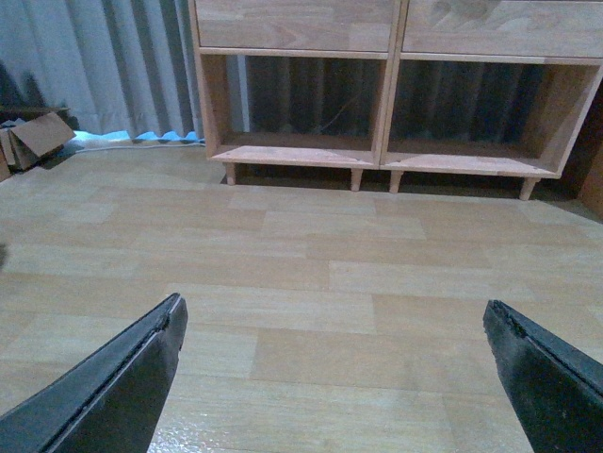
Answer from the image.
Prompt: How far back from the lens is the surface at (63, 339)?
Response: 74.2 centimeters.

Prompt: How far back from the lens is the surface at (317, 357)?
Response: 72.6 centimeters.

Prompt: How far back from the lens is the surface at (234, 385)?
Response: 67.0 centimeters.

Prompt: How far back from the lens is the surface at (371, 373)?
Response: 69.7 centimeters.

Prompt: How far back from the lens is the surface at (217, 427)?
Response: 60.6 centimeters.

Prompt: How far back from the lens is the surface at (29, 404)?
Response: 6.2 centimeters.

